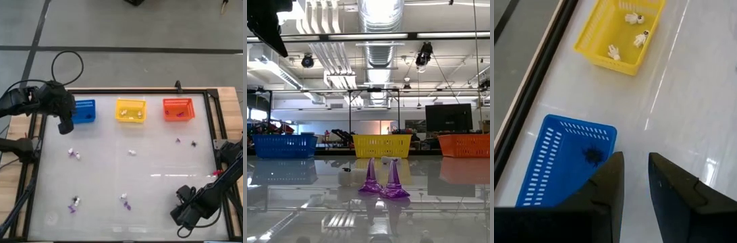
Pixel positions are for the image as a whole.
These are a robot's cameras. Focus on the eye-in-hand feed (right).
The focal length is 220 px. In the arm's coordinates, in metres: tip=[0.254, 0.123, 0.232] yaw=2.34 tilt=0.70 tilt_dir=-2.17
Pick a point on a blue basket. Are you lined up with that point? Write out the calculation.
Blue basket: pixel (557, 162)
Spot straight below the gripper: (650, 186)
Gap right in the image ≈ -0.148 m
Gap up in the image ≈ 0.039 m
Image right, in the arm's axes = (cos(yaw), sin(yaw)) = (cos(2.34), sin(2.34)) = (-0.696, 0.718)
Image up, in the arm's axes = (-sin(yaw), cos(yaw)) = (-0.718, -0.696)
Move = gap right × image right + gap up × image up = -0.148 × (-0.696, 0.718) + 0.039 × (-0.718, -0.696) = (0.075, -0.133) m
Goal = tip + move = (0.254, 0.123) + (0.075, -0.133) = (0.329, -0.010) m
Distance to move = √(0.075² + (-0.133)²) = 0.153 m
Lined up (within 0.02 m)? 0.153 ≥ 0.02, so no
